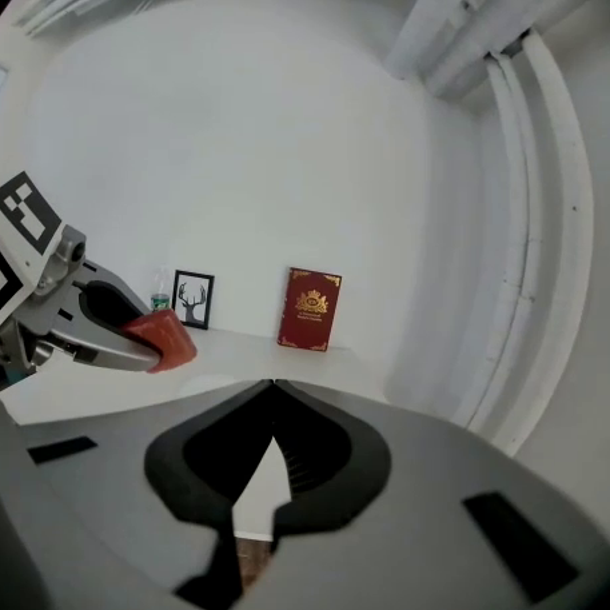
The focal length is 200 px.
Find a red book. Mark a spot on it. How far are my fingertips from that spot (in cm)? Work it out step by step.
Where the fingertips would meet: at (268, 378), depth ≈ 10.7 cm
Red book: at (313, 291), depth ≈ 67.1 cm
Ahead = object depth - fingertip depth = 67.1 - 10.7 = 56.4 cm
Right of the fingertips ≈ 11.6 cm
Down from the fingertips ≈ -2.6 cm
Straight-line distance = √(ahead² + right² + down²) = √(56.4² + 11.6² + (-2.6)²) = 57.6 cm
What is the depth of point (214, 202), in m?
0.685
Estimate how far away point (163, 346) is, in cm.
16.8
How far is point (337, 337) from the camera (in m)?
0.734
